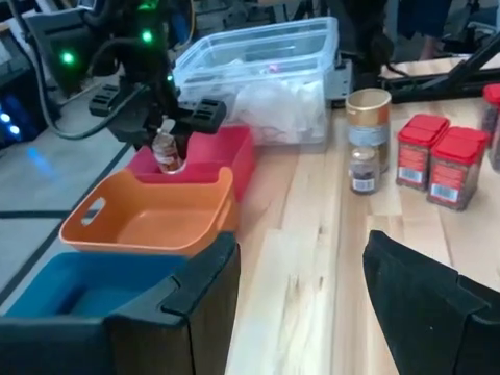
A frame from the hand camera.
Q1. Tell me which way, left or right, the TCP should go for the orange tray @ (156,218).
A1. left

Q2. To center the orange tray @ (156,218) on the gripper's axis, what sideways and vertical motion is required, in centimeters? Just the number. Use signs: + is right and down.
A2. -18.4, 16.1

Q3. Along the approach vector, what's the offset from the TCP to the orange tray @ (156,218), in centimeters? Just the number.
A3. 37.5

